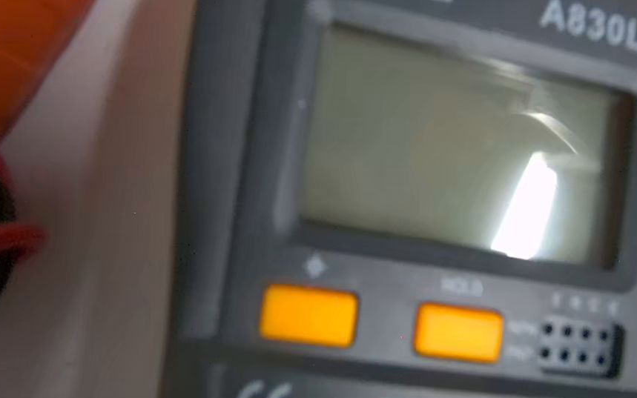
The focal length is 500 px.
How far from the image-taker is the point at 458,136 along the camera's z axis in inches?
2.31

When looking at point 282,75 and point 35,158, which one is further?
point 35,158

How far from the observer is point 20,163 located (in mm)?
107

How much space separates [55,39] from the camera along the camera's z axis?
8.5 cm

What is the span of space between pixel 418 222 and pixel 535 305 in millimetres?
17

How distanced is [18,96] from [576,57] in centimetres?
8.1

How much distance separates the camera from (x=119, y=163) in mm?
103

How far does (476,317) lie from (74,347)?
82 mm

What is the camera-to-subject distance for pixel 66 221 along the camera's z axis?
105mm

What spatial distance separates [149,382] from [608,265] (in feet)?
0.281

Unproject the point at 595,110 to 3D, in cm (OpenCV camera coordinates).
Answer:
(3.5, -1.1, 5.8)

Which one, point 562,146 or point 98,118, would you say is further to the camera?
point 98,118

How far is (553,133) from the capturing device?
2.30 inches

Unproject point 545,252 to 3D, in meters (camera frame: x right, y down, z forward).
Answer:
(0.028, 0.006, 0.057)

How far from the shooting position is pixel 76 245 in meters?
0.105

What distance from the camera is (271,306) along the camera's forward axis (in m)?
0.056

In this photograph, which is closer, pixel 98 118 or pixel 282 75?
pixel 282 75
